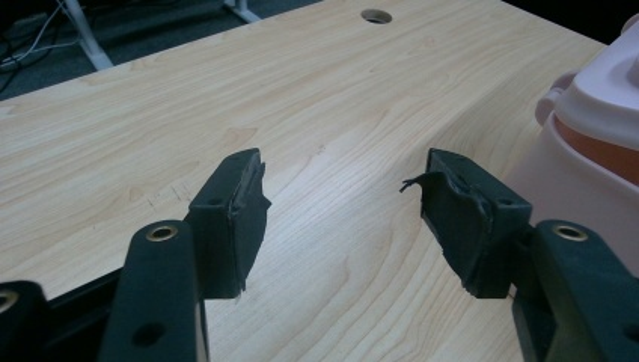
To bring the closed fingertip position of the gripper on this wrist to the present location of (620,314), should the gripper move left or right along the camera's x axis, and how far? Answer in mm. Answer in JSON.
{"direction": "right", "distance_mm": 38}

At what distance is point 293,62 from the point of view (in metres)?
0.409

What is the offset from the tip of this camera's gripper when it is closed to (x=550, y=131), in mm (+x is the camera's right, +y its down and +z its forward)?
(110, -33, 54)

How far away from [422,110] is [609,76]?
8.22 inches

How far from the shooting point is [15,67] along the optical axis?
1378 millimetres

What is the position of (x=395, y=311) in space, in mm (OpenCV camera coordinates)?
(53, 91, 229)

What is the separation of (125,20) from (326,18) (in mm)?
1655

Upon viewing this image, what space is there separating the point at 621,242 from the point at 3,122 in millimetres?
477

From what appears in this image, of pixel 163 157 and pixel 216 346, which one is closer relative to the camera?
pixel 216 346

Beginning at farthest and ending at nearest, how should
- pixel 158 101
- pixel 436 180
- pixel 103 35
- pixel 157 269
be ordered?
pixel 103 35 > pixel 158 101 > pixel 436 180 > pixel 157 269

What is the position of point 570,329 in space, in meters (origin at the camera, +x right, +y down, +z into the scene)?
(0.042, 0.025, 0.054)

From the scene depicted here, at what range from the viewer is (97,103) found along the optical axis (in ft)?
1.094

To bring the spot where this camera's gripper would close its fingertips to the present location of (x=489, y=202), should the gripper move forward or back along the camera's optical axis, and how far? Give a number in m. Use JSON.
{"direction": "back", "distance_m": 0.034}

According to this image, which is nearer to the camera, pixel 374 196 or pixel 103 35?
pixel 374 196

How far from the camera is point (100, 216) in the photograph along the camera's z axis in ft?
0.836

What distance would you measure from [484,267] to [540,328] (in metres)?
0.017

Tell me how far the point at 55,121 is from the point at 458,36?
522 mm

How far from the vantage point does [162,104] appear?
34.1cm

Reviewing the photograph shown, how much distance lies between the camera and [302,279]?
0.237 m

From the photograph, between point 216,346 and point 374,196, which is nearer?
point 216,346

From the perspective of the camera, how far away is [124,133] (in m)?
0.312

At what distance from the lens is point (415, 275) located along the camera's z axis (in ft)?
0.808

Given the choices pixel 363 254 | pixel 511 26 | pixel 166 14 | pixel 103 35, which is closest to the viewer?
pixel 363 254

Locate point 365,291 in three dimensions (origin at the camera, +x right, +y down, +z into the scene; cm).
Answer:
(3.3, 8.0, 23.5)

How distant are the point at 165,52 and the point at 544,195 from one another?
419 mm

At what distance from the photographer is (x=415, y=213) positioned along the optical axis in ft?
0.926

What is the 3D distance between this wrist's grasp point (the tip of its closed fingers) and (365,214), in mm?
167
